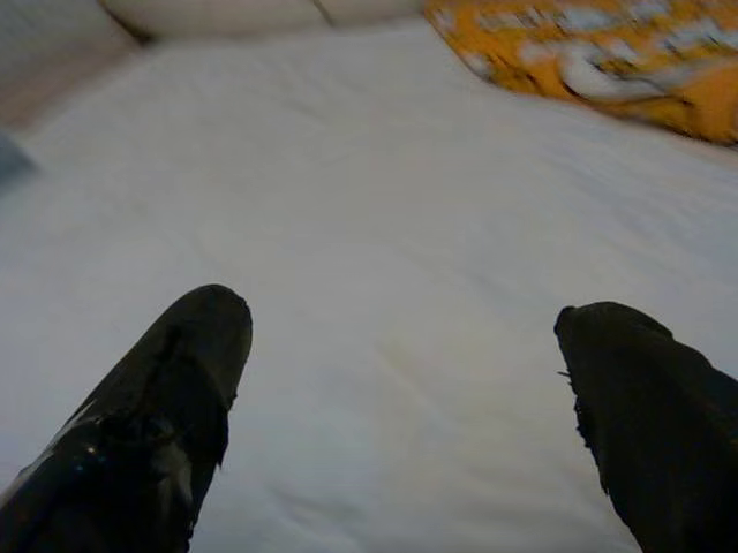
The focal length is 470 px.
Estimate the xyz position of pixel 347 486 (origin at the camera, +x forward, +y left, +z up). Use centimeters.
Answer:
(27.1, 1.1, -12.4)

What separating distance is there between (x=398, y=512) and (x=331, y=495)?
0.039 meters

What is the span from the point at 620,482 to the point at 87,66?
109.8 centimetres

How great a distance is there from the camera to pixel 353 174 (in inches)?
21.22

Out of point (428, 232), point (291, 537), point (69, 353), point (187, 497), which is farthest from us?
point (428, 232)

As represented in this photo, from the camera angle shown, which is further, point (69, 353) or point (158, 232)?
point (158, 232)

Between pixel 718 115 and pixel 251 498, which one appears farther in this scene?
pixel 718 115

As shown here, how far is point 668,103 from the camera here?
0.535 m

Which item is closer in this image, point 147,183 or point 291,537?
point 291,537

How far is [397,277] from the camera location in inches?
15.30

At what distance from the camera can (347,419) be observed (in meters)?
0.293

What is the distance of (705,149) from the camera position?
515 mm

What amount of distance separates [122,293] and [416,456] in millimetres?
279

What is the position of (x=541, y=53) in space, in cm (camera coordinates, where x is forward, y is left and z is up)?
(80.4, -30.2, 38.0)

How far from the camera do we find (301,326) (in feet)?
1.152

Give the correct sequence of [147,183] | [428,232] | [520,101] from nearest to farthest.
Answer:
[428,232], [147,183], [520,101]

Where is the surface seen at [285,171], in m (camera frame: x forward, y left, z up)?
(0.556, 0.097, 0.121)

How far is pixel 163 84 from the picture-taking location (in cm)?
89.0

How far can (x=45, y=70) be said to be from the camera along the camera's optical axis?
82.7 centimetres

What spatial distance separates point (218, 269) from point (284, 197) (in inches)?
5.07

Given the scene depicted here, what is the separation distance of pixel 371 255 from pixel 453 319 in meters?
0.103

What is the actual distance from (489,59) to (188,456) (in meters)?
0.867

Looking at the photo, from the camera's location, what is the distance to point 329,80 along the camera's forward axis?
83.8 cm
